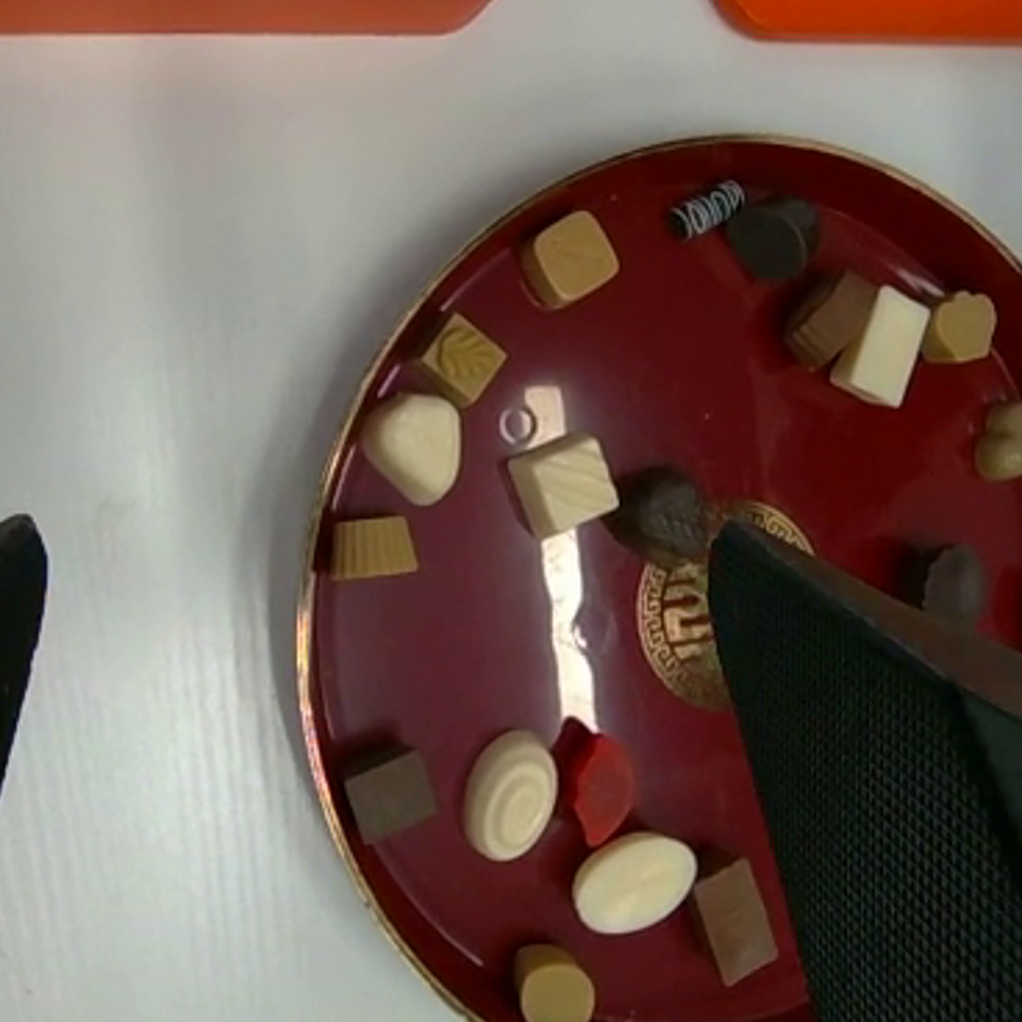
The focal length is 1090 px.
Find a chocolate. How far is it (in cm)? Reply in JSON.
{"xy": [776, 231], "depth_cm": 35.1}
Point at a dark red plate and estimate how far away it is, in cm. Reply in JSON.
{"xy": [517, 631], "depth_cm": 34.0}
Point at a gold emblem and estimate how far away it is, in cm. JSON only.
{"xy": [670, 592], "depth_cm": 35.5}
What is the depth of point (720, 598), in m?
0.148
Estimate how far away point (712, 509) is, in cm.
35.9
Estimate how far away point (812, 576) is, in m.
0.120
